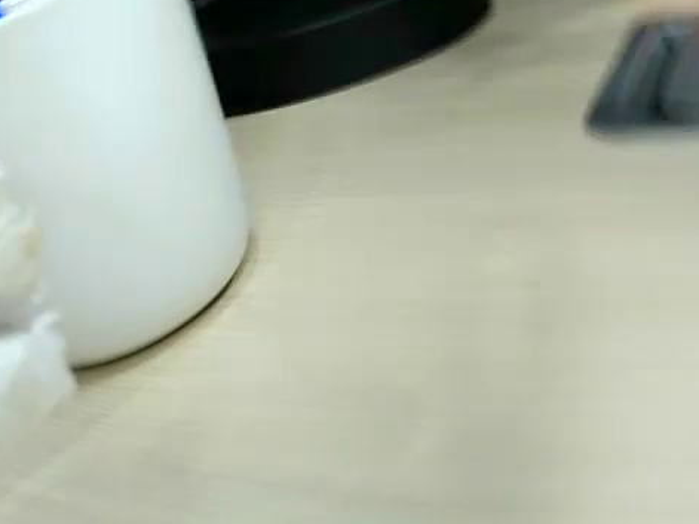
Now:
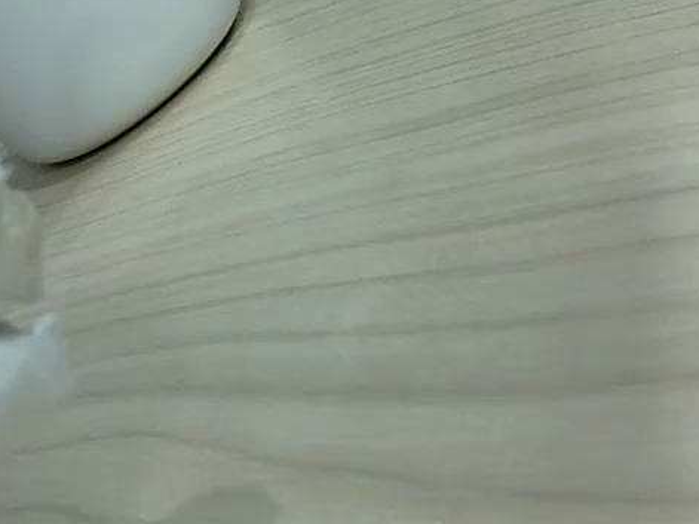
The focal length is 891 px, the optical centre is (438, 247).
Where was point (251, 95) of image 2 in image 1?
[231, 380]
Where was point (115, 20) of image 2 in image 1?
[112, 257]
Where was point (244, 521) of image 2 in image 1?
out of view
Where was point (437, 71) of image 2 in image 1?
[408, 445]
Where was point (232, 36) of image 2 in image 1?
[229, 283]
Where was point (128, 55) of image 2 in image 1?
[120, 294]
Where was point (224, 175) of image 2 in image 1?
[187, 472]
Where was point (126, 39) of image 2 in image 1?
[121, 278]
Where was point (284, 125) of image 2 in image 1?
[253, 440]
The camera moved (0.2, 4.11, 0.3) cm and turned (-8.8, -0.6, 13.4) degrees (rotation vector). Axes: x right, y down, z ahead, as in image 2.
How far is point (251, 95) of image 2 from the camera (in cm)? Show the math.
Same point in image 1: (231, 380)
Lens distortion: too large to triangulate
Depth ≈ 18.0 cm
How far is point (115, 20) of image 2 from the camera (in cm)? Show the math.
Same point in image 1: (112, 257)
Lens distortion: too large to triangulate
Depth ≈ 17.8 cm
